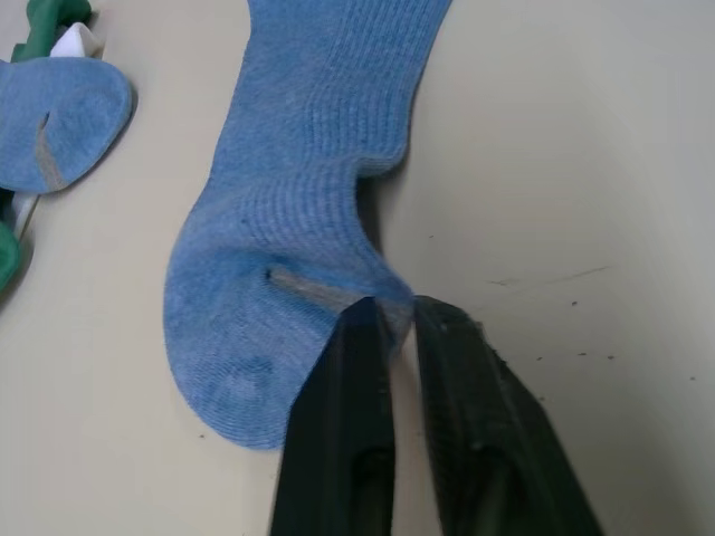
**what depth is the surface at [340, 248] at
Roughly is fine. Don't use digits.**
Ten centimetres.

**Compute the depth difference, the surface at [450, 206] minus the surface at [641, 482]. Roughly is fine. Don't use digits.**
Four centimetres.

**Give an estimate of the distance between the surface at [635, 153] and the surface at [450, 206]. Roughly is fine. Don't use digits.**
Four centimetres.

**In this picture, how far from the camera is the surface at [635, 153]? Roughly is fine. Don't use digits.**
Ten centimetres.

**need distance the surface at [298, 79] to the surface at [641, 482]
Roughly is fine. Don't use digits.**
Fourteen centimetres.

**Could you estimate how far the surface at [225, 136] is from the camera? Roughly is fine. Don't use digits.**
Sixteen centimetres.

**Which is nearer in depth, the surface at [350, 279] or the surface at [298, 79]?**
The surface at [350, 279].

